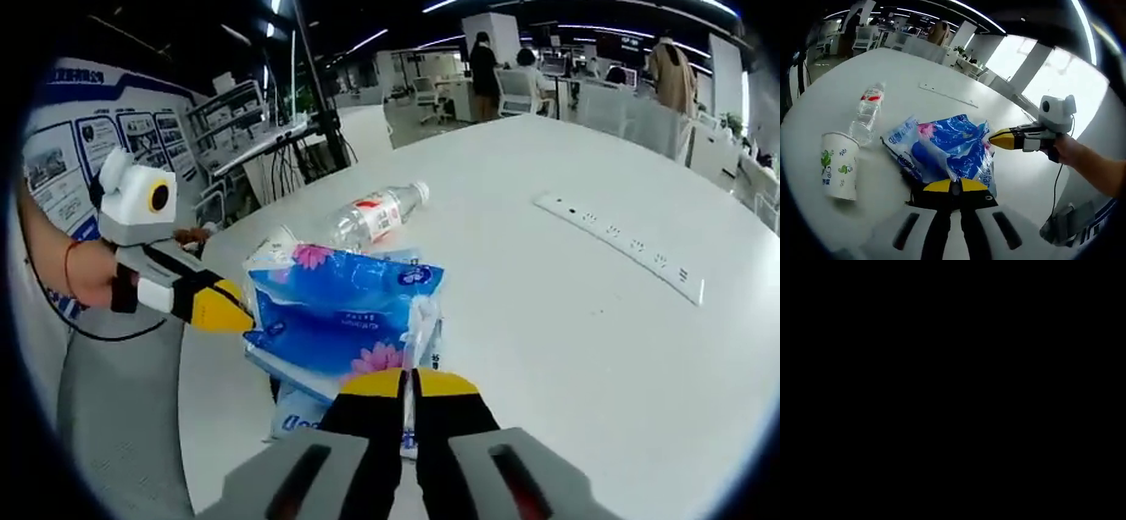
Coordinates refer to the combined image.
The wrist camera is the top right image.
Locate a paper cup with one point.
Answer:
(838, 173)

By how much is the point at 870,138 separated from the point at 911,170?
9.7cm

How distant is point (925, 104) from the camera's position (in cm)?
34.1

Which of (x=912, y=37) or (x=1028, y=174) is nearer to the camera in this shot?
(x=1028, y=174)

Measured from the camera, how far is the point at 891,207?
0.12m

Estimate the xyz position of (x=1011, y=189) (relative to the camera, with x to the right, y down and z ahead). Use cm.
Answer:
(15.3, 16.8, 25.3)

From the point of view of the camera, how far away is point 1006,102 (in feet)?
3.51

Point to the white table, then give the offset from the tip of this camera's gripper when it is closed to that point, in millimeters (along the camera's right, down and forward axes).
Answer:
(915, 70), offset (-211, -354, 389)

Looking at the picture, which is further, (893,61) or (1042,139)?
(893,61)

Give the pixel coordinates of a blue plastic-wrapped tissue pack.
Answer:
(950, 143)

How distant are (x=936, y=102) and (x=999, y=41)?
4923 millimetres

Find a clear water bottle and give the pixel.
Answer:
(866, 108)

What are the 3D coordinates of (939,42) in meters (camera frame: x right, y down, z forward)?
(-0.373, -1.898, 1.961)

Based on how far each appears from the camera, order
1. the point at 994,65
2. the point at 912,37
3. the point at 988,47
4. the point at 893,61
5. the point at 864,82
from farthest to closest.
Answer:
the point at 988,47 → the point at 994,65 → the point at 912,37 → the point at 893,61 → the point at 864,82

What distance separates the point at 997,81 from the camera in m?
2.05

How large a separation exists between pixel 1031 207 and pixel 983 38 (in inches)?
252.37

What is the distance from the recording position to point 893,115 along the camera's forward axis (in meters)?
0.24

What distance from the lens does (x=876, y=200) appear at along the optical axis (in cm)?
11.1

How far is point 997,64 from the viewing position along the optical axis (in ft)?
11.17

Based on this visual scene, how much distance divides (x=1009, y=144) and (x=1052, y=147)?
0.10 meters

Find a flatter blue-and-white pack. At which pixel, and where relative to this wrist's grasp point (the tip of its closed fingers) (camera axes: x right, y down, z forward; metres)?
(899, 140), offset (-0.101, -0.030, 0.064)

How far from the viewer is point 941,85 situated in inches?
20.27
